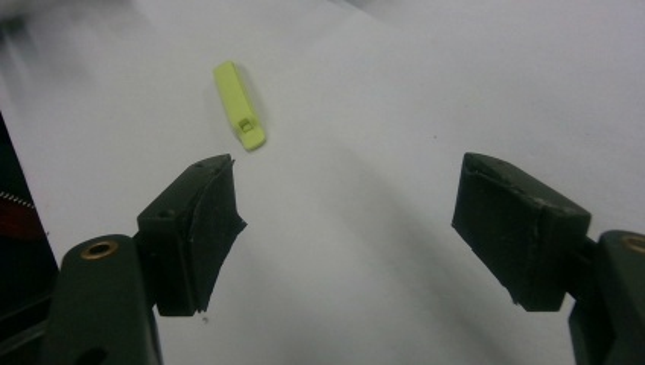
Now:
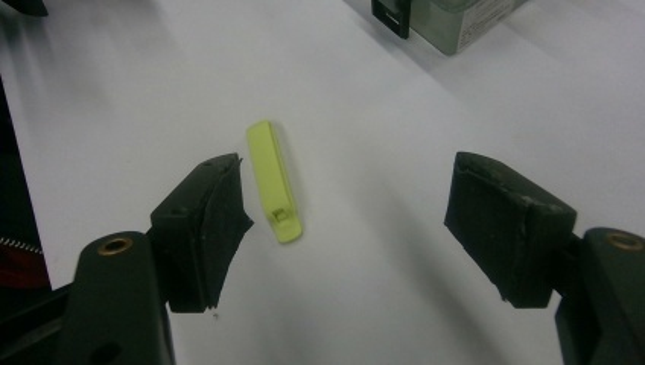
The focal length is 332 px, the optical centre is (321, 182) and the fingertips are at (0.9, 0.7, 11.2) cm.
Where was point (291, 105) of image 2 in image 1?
[251, 51]
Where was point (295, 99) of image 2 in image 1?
[254, 45]
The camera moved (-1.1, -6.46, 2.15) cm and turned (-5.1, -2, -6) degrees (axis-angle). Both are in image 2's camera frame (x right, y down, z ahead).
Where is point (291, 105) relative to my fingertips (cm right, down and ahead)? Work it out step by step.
Same point in image 1: (251, 51)
Lens distortion: small
Without the rotation = (251, 51) rotated by (5.1, 2, 6) degrees = (276, 10)
Shift in y = 10 - 105 = -95 px
Pixels from centre = 10 - 182 = -172 px
Depth = (focal length * move down - pixels from centre * move ahead) / shift = (332 * (-6.46) - (-172) * 2.15) / (-95) = (-2144.72 - (-369.8)) / (-95) = -1774.92 / (-95) = 18.7 cm
Right of the camera = (x - centre x) * depth / focal length = (291 - 321) * 18.7 / 332 = -1.7 cm
Down from the camera = (y - centre y) * depth / focal length = (105 - 182) * 18.7 / 332 = -4.3 cm
From the fingertips = (right, down, depth) - fingertips = (-1.7, -4.3, 18.7) - (0.9, 0.7, 11.2) = (-2.6, -5.0, 7.5) cm
Between the fingers? no
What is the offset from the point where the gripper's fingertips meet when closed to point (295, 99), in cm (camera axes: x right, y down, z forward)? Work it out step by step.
Same point in image 1: (254, 45)
Lens distortion: small
Without the rotation = (254, 45) rotated by (5.1, 2, 6) degrees = (280, 4)
Shift in y = 4 - 99 = -95 px
Pixels from centre = 4 - 182 = -178 px
Depth = (focal length * move down - pixels from centre * move ahead) / shift = (332 * (-6.46) - (-178) * 2.15) / (-95) = (-2144.72 - (-382.7)) / (-95) = -1762.02 / (-95) = 18.5 cm
Right of the camera = (x - centre x) * depth / focal length = (295 - 321) * 18.5 / 332 = -1.4 cm
Down from the camera = (y - centre y) * depth / focal length = (99 - 182) * 18.5 / 332 = -4.6 cm
From the fingertips = (right, down, depth) - fingertips = (-1.4, -4.6, 18.5) - (0.9, 0.7, 11.2) = (-2.3, -5.3, 7.3) cm
Between the fingers? no
